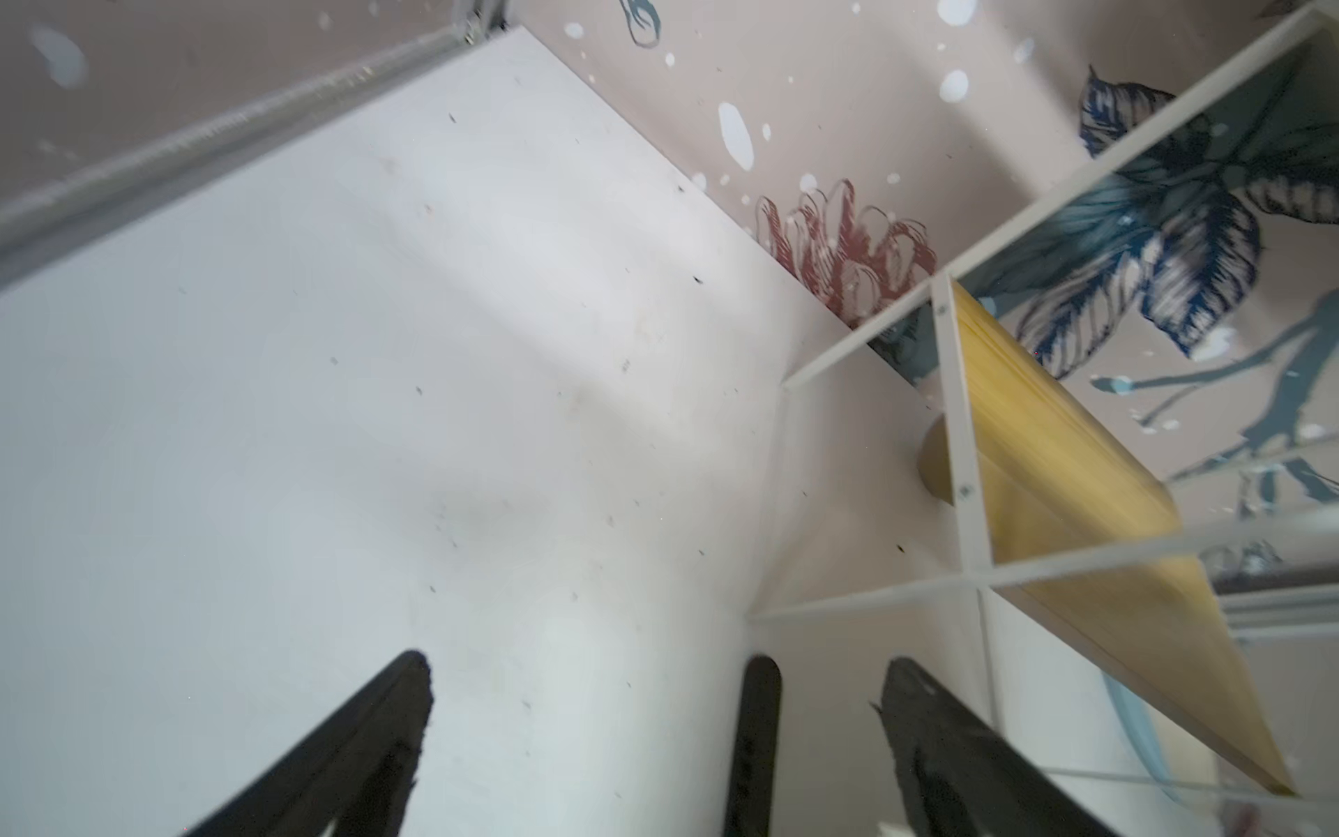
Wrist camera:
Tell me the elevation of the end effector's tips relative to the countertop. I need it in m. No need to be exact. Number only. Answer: 0.17
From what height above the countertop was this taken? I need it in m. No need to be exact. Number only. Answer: 0.26
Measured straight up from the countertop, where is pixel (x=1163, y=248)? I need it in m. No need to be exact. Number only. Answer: 0.24
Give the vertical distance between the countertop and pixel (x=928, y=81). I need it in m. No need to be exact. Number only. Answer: 0.19
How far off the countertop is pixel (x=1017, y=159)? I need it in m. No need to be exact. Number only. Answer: 0.20
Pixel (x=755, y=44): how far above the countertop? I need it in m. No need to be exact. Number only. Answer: 0.11
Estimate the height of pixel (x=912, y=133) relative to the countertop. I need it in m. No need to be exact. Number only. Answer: 0.16
